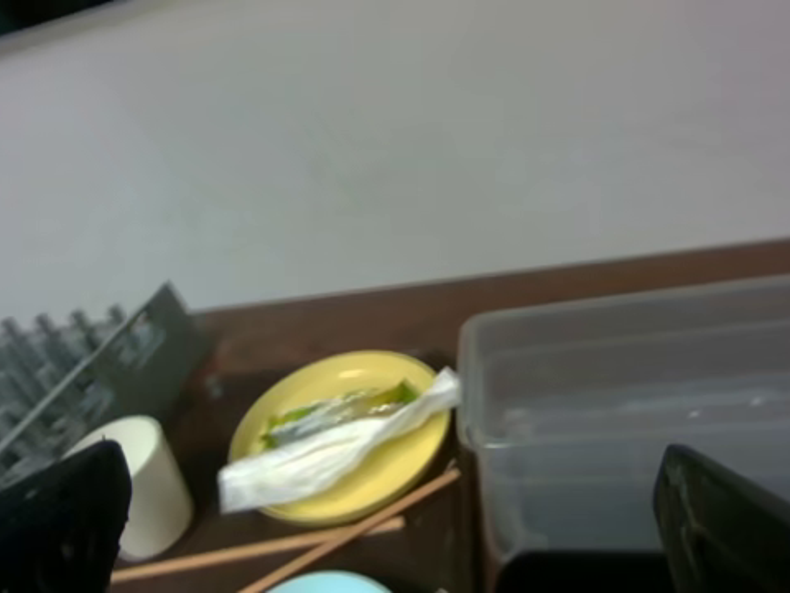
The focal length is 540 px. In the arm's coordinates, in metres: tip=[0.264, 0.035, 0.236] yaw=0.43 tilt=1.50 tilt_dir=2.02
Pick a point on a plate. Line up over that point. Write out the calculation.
Plate: at (369, 369)
Going straight down, the gripper lands: below the picture
Gap right in the picture: about -0.081 m
Gap up in the picture: about 0.349 m
Picture right, in the arm's axes = (cos(yaw), sin(yaw)) = (cos(0.43), sin(0.43)) = (0.909, 0.417)
Picture up, in the arm's axes = (-sin(yaw), cos(yaw)) = (-0.417, 0.909)
Move = gap right * picture right + gap up * picture up = -0.081 * (0.909, 0.417) + 0.349 * (-0.417, 0.909) = (-0.219, 0.283) m
Goal = tip + move = (0.264, 0.035) + (-0.219, 0.283) = (0.045, 0.318) m
Distance to move = sqrt((-0.219)^2 + 0.283^2) = 0.358 m
Lined up before the move (within 0.02 m)? 0.358 >= 0.02, so no
